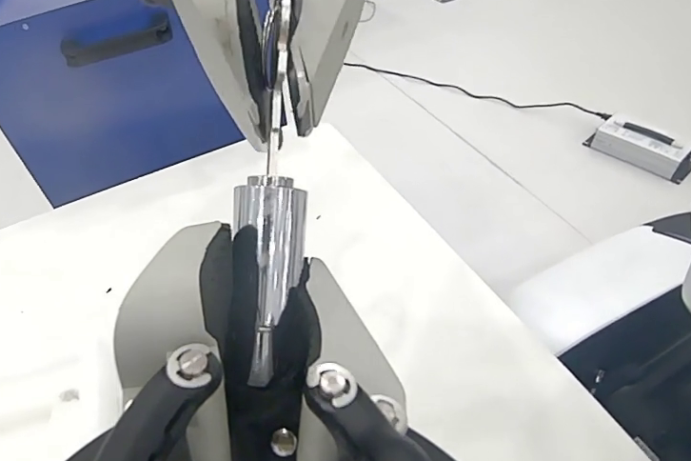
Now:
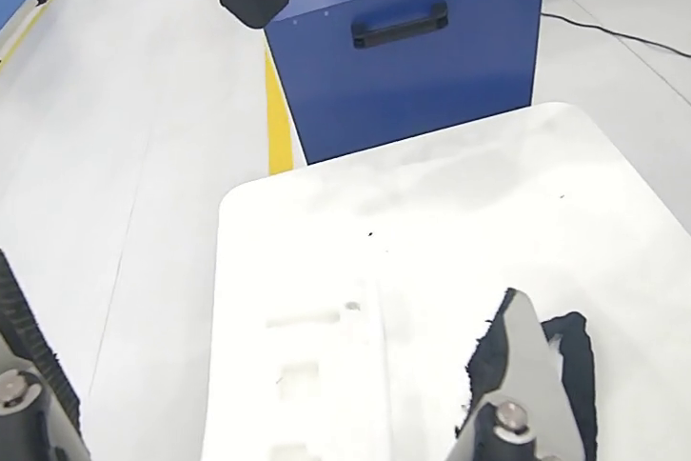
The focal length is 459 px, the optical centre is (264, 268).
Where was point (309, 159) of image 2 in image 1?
[53, 204]
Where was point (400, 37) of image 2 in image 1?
[119, 52]
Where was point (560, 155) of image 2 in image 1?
[312, 172]
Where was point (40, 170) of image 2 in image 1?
out of view
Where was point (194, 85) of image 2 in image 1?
out of view
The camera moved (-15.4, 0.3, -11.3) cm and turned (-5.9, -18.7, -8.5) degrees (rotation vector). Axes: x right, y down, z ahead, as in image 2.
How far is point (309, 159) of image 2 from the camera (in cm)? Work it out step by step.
Same point in image 1: (53, 204)
Lens distortion: small
Without the rotation = (53, 204) rotated by (5.9, 18.7, 8.5) degrees = (227, 144)
Parallax in x = 227 - 309 = -82 px
Pixels from centre = 227 - 264 = -37 px
Depth = (focal length × move right - pixels from centre × move ahead) / parallax = (459 × (-15.4) - (-37) × (-11.3)) / (-82) = (-7068.6 - 418.1) / (-82) = -7486.7 / (-82) = 91.3 cm
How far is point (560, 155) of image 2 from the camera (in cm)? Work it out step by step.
Same point in image 1: (312, 172)
Lens distortion: too large to triangulate
Estimated depth ≈ 64.0 cm
